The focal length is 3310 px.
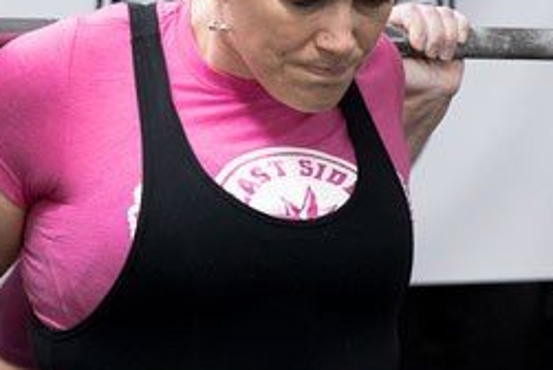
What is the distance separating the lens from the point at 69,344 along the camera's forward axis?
3.09 m

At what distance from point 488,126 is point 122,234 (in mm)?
2398

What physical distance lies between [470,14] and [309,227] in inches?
90.0

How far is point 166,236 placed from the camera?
301 centimetres

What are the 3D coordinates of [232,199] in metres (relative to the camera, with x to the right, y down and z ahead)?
(-0.04, 0.01, 3.04)

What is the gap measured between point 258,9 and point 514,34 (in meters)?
0.59

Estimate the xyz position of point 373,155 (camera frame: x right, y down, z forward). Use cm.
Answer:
(9, -3, 320)

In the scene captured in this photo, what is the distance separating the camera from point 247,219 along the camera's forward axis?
3.04 meters

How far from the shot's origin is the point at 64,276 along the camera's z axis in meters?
3.06

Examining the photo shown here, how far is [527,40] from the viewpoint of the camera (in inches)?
138

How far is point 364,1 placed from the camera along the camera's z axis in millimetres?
3017

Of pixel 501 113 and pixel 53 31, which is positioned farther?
pixel 501 113

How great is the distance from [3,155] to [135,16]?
20cm

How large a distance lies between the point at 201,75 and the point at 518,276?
233cm

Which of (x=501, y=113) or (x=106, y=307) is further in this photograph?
(x=501, y=113)

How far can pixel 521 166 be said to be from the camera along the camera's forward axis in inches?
212

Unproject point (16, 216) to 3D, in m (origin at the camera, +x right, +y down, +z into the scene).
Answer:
(-0.25, 0.03, 3.16)

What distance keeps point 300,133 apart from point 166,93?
14cm

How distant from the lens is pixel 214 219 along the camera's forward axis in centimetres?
302

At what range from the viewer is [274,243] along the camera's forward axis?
120 inches
